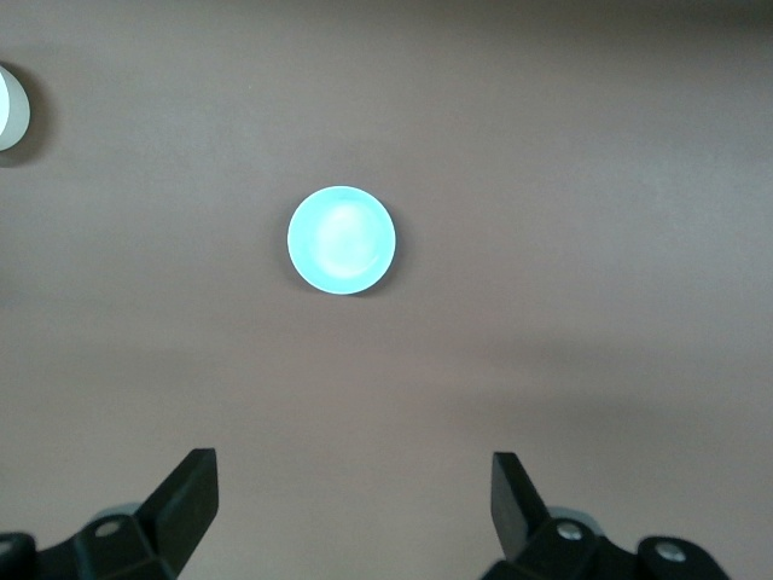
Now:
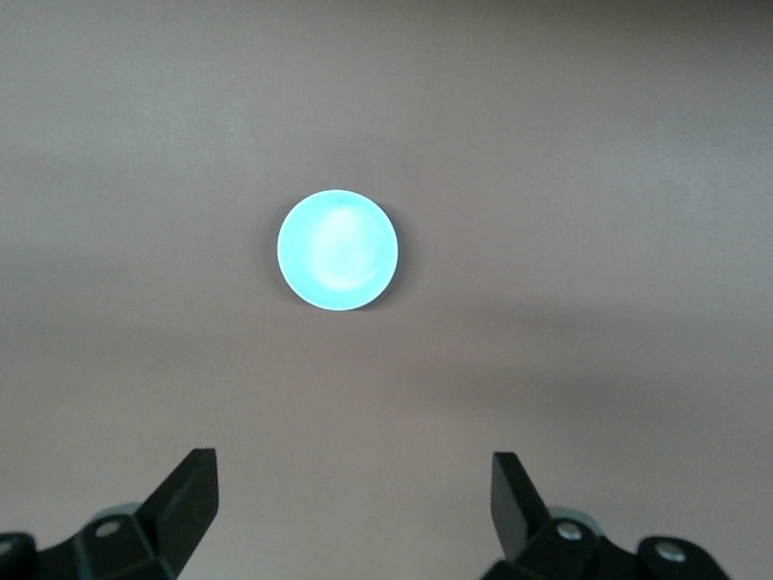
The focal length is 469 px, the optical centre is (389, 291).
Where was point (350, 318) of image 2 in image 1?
[352, 304]
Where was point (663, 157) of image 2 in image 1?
[631, 159]
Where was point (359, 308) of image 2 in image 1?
[360, 293]
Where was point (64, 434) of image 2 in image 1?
[87, 413]
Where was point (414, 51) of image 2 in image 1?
[410, 66]
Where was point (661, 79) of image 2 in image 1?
[627, 90]
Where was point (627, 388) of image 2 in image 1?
[605, 368]
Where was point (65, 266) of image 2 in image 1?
[94, 257]
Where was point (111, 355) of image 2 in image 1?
[133, 339]
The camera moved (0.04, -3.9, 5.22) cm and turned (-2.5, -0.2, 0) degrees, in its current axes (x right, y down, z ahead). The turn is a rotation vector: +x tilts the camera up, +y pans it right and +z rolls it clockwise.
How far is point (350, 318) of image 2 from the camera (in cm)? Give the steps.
In image 1: (352, 304)
Lens distortion: small
Corrected for the turn = (352, 304) rotated by (2.5, 0.2, 0) degrees = (354, 284)
Shift in y = 284 - 318 = -34 px
Pixels from centre = 284 - 291 = -7 px
Depth = (focal length · move down - pixels from centre · move ahead) / shift = (469 · (-3.9) - (-7) · 5.22) / (-34) = (-1829.1 - (-36.54)) / (-34) = -1792.56 / (-34) = 52.7 cm
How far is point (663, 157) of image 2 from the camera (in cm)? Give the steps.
In image 1: (631, 159)
Lens distortion: small
Corrected for the turn = (631, 159) rotated by (2.5, 0.2, 0) degrees = (636, 136)
Shift in x = 636 - 663 = -27 px
Pixels from centre = 636 - 389 = 247 px
Depth = (focal length · move right - pixels from centre · move ahead) / shift = (469 · 0.04 - 247 · 5.22) / (-27) = (18.76 - 1289.34) / (-27) = -1270.58 / (-27) = 47.1 cm
